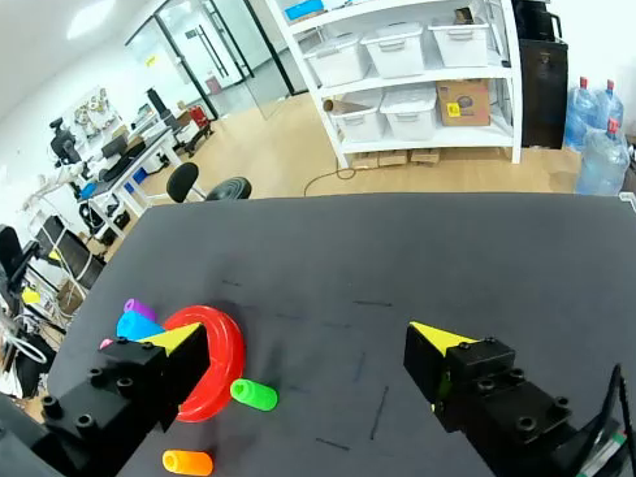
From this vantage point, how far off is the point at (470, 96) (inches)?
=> 45.5 inches
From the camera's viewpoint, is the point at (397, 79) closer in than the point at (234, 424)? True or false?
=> false
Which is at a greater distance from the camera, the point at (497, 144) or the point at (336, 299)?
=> the point at (497, 144)
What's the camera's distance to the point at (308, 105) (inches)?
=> 110.9 inches
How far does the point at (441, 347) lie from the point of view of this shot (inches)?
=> 3.1 inches
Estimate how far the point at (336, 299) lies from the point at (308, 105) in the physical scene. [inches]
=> 115.7 inches
